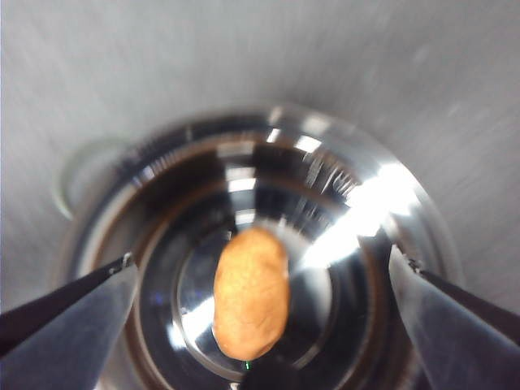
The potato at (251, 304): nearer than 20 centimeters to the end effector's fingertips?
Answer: yes
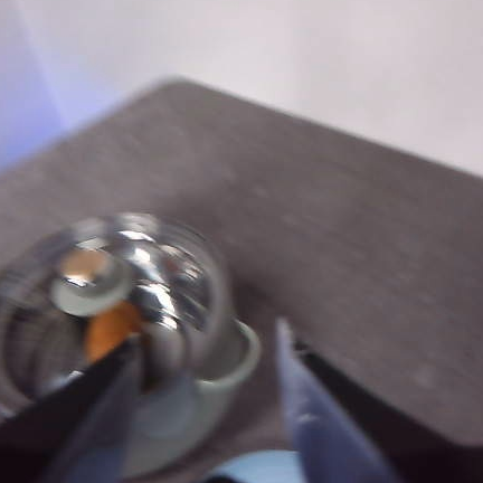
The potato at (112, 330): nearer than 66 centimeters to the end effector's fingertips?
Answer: yes
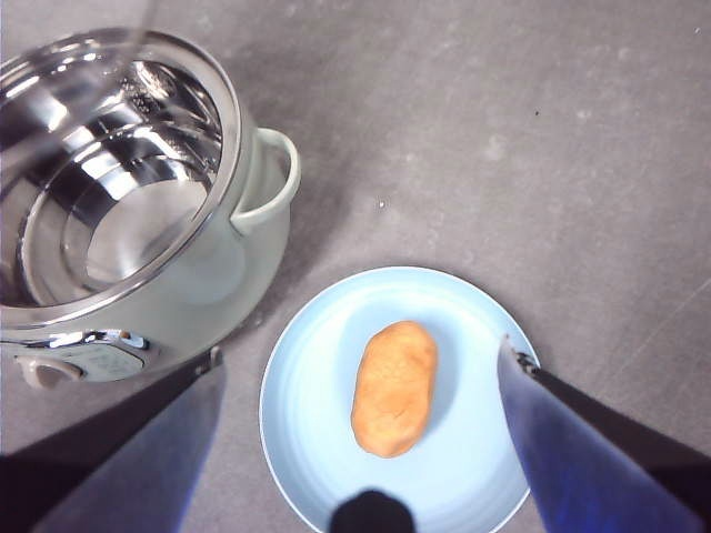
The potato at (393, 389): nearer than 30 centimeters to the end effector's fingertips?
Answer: yes
